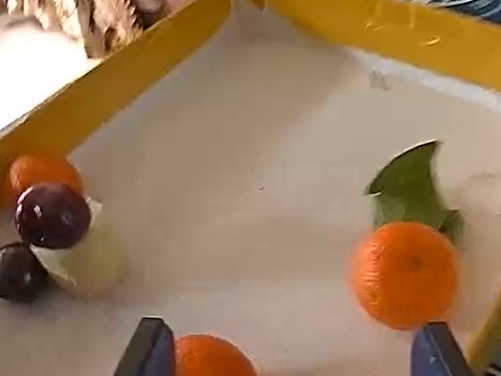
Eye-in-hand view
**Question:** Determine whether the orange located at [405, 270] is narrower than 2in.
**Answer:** yes

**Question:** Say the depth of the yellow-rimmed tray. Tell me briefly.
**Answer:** Depth: 11in.

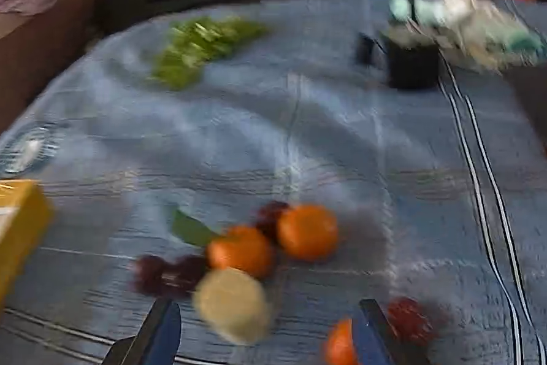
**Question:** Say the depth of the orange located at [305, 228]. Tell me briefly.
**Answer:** Depth: 9in.

